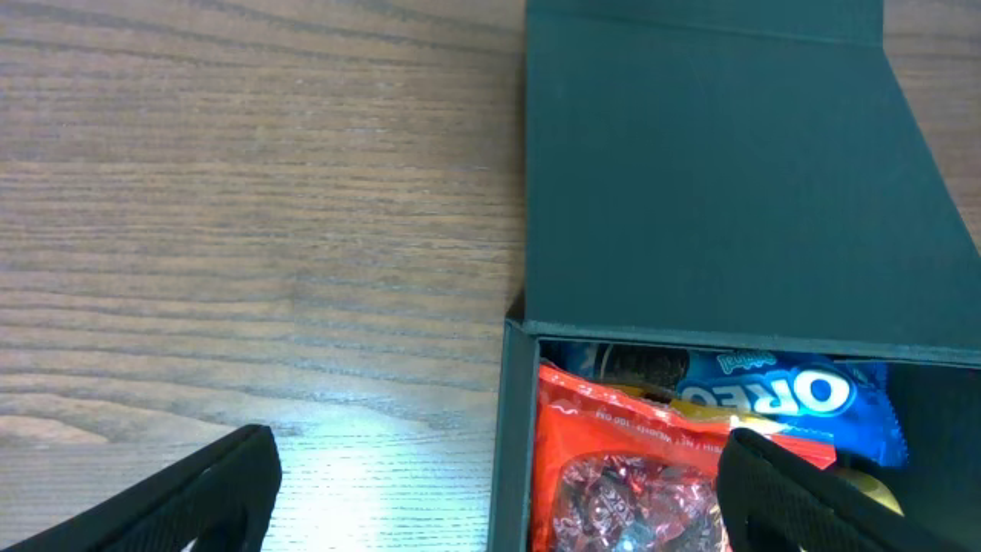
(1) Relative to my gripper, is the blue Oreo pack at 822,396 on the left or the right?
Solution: Right
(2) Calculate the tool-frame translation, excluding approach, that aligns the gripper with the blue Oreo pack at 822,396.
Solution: 154 millimetres right, 80 millimetres down
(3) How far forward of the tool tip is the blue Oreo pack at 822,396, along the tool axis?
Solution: 113 millimetres
